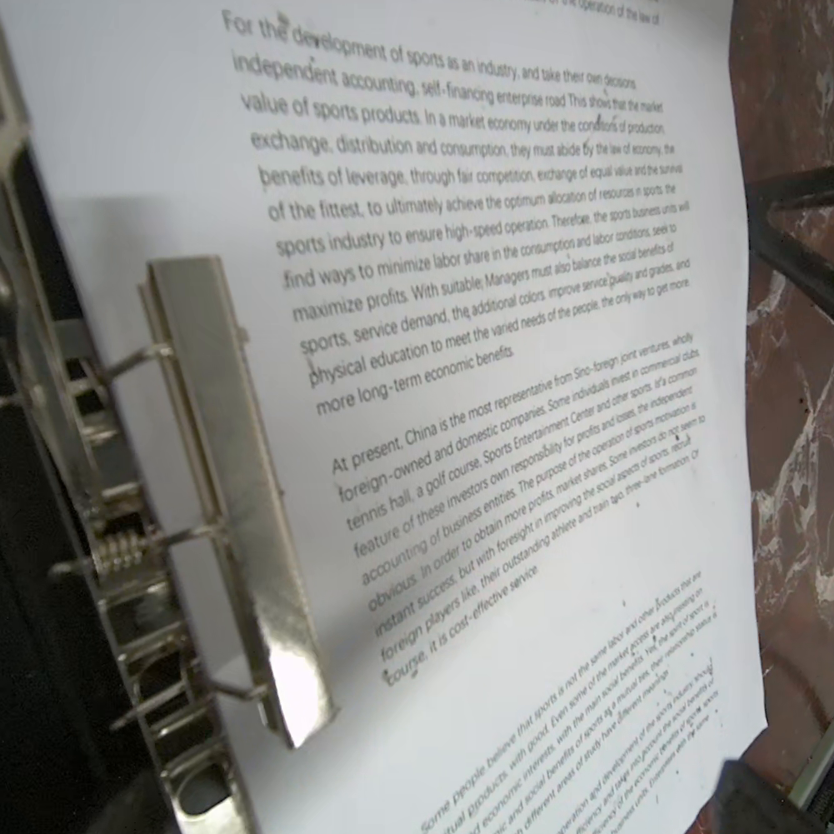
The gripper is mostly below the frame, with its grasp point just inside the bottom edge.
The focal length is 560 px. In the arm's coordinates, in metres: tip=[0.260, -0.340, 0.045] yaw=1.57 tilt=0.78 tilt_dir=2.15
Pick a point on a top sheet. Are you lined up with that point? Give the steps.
Top sheet: pixel (503, 496)
Going straight down, the gripper lands at: (336, 726)
Error right in the picture: about 0.049 m
Error up in the picture: about 0.042 m
Picture right, in the arm's axes = (cos(yaw), sin(yaw)) = (cos(1.57), sin(1.57)) = (0.001, 1.000)
Picture up, in the arm's axes = (-sin(yaw), cos(yaw)) = (-1.000, 0.001)
Move = error right * picture right + error up * picture up = 0.049 * (0.001, 1.000) + 0.042 * (-1.000, 0.001) = (-0.042, 0.049) m
Target = tip + move = (0.260, -0.340) + (-0.042, 0.049) = (0.218, -0.291) m
Length of the move = sqrt((-0.042)^2 + 0.049^2) = 0.065 m
Lined up (within 0.02 m)? 0.065 >= 0.02, so no
